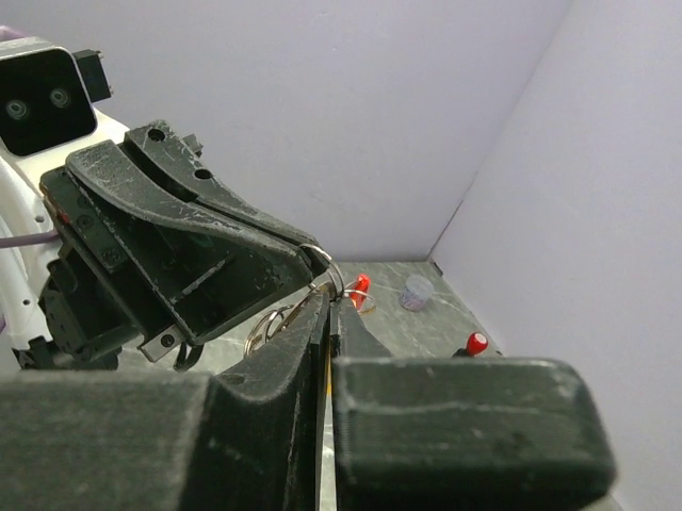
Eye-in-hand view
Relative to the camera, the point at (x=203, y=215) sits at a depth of 0.17 m.
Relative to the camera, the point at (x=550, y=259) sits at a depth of 0.79 m.
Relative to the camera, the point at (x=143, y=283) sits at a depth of 0.20 m.
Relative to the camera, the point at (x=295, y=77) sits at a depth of 0.64 m.
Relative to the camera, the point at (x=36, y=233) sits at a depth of 0.30 m.
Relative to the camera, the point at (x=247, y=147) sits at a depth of 0.69 m.
